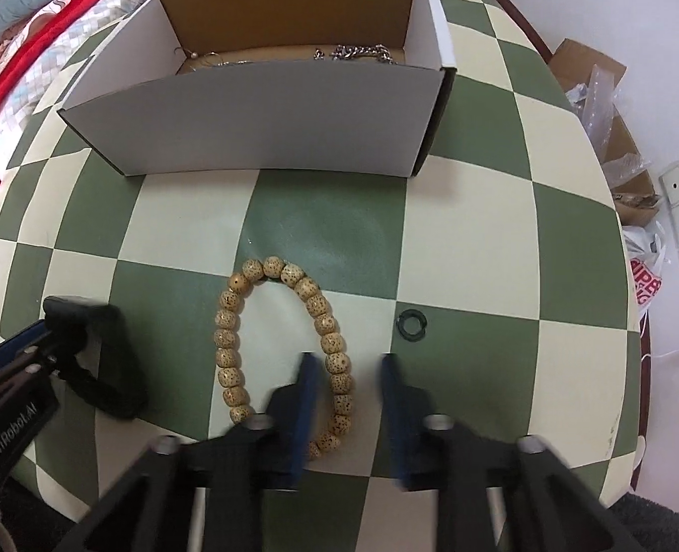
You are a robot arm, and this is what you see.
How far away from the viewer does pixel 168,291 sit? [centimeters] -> 13.2 cm
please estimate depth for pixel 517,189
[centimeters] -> 14.2 cm
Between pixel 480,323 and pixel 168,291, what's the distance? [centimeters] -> 14.5 cm
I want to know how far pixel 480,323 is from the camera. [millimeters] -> 126 mm
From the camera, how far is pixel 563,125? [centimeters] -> 15.5 cm
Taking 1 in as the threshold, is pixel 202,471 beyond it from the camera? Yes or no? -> Yes
